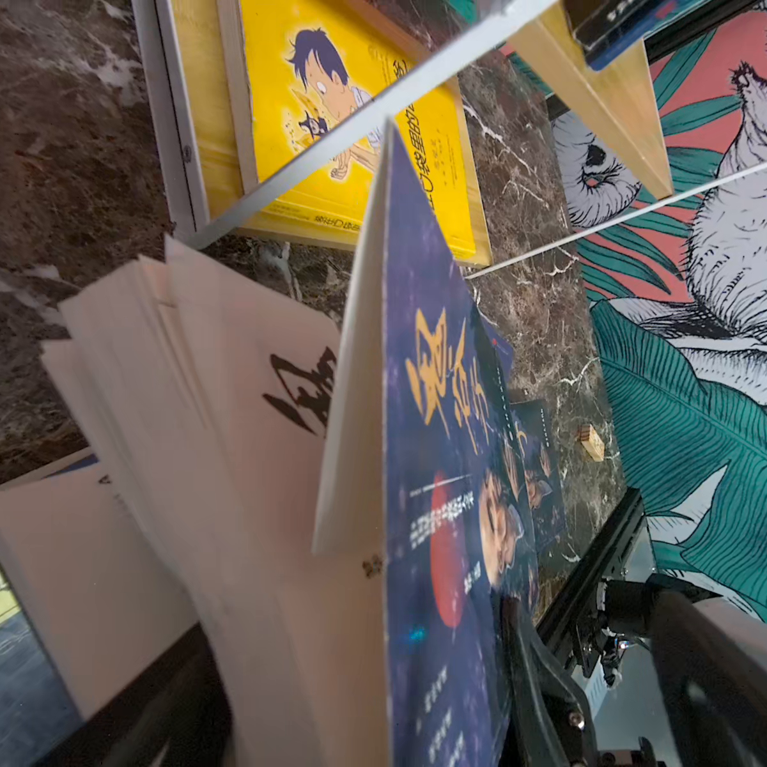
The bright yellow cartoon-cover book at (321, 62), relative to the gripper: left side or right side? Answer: Left!
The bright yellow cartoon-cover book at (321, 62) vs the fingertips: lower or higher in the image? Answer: The bright yellow cartoon-cover book at (321, 62) is higher in the image.
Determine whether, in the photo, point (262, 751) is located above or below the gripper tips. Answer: Point (262, 751) appears below the gripper tips in the photo.
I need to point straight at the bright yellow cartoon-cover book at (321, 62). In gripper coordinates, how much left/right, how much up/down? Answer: You'd move 76 mm to the left and 129 mm up.
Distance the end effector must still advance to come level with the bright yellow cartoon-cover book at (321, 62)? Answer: Around 267 mm to go.
